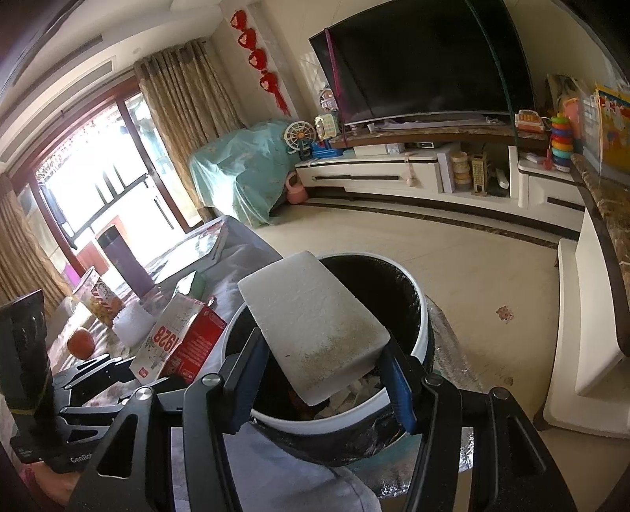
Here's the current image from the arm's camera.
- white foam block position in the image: 311,319
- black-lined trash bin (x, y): 414,299
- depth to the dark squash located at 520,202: not in frame
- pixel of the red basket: not in view
